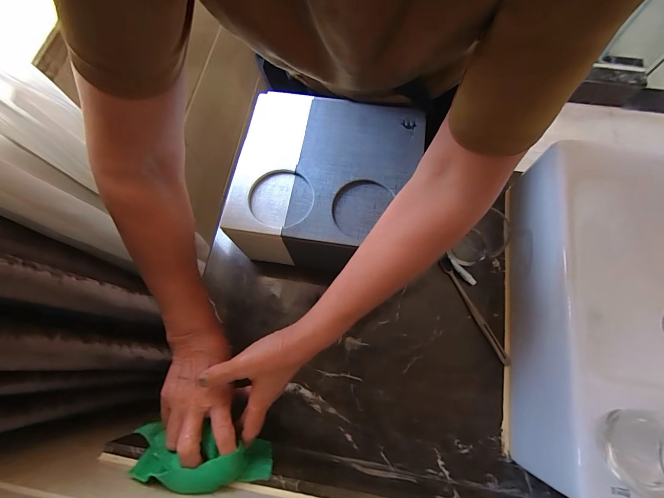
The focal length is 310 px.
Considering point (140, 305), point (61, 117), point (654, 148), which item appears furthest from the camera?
point (654, 148)

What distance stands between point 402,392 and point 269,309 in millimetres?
238

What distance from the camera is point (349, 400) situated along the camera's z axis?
1.494 ft

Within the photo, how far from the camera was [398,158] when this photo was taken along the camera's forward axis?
438mm

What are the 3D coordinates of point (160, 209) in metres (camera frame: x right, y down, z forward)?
(-0.188, -0.044, 0.343)

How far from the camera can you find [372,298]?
1.043ft

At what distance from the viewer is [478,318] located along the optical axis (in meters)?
0.486

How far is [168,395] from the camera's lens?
35.2 cm

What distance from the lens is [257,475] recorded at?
34.2 cm

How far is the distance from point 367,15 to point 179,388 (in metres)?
0.402

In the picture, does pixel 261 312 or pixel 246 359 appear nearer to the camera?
pixel 246 359

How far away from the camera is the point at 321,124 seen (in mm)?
455

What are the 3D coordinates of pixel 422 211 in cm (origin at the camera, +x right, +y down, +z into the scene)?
(8.5, -3.5, 29.3)

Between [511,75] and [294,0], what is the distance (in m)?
0.170

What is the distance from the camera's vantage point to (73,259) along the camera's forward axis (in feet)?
1.490

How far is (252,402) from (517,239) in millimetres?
444

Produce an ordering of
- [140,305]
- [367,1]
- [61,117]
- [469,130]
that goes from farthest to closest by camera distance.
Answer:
[140,305] > [61,117] > [469,130] > [367,1]

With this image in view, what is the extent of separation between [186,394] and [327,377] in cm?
19.9

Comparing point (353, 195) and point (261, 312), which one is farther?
point (261, 312)

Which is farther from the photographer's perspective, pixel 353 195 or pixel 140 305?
pixel 140 305

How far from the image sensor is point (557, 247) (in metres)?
0.402

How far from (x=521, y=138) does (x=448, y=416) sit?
0.389 meters

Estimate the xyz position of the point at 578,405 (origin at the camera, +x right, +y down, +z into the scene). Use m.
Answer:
(0.260, 0.166, 0.330)
